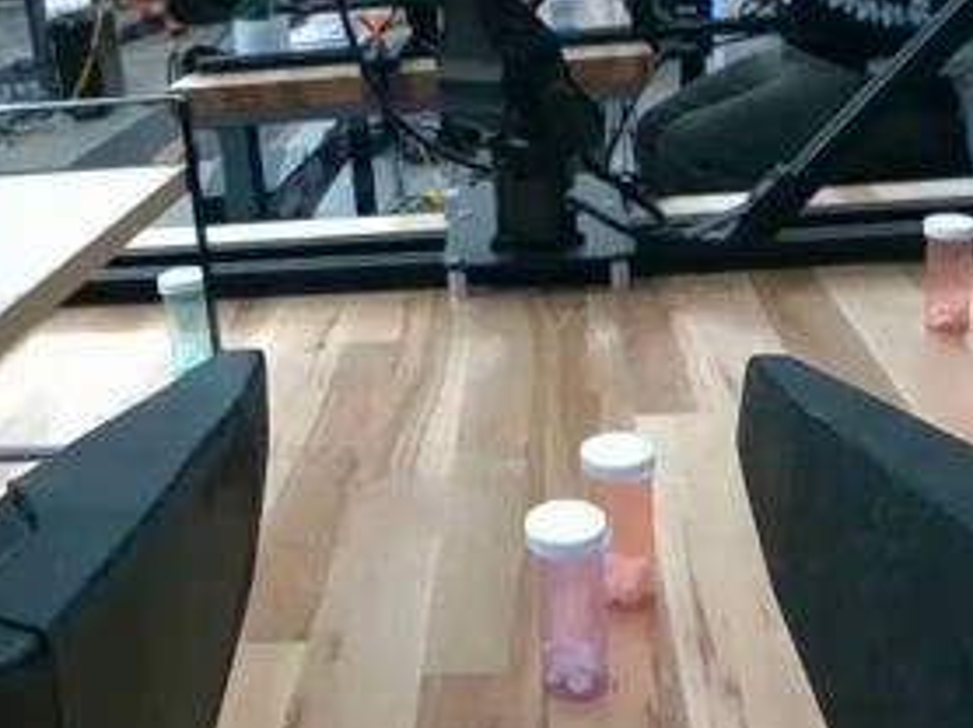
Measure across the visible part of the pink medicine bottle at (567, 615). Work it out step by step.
Real size ≈ 6.7 cm
Opposite edges: (567, 502), (567, 698)
Size in the image = 698 − 502 = 196 px
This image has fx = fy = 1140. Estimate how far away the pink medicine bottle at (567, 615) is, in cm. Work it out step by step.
Distance from the camera = focal length × real size / size in the image = 1140 × 6.7 / 196 = 39.0 cm
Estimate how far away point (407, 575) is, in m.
0.450
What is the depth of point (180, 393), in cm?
9.3
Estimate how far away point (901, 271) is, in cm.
72.2
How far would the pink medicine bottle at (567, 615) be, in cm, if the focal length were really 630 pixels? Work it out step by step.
Distance from the camera = focal length × real size / size in the image = 630 × 6.7 / 196 = 21.5 cm
